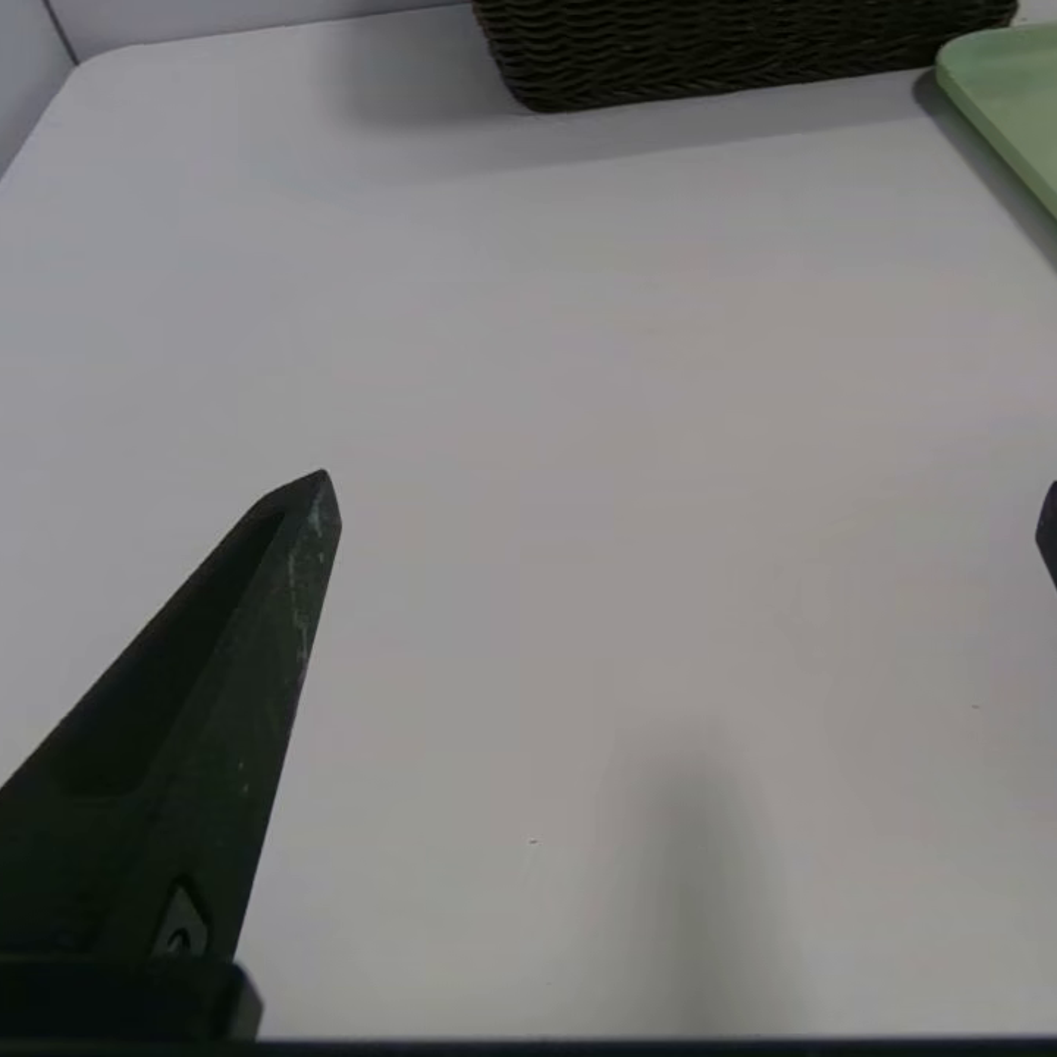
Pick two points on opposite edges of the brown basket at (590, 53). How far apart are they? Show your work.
True size ≈ 20.3 cm
Edges: (494, 55), (934, 55)
Apparent size = 934 − 494 = 440 px
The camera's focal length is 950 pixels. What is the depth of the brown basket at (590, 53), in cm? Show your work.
Distance from the camera = focal length × true size ÷ apparent size = 950 × 20.3 ÷ 440 = 43.8 cm
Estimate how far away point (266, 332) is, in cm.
33.5
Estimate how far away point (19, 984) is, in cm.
5.8
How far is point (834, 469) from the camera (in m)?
0.268
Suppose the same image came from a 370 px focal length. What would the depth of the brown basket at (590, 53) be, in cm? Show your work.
Distance from the camera = focal length × true size ÷ apparent size = 370 × 20.3 ÷ 440 = 17.1 cm
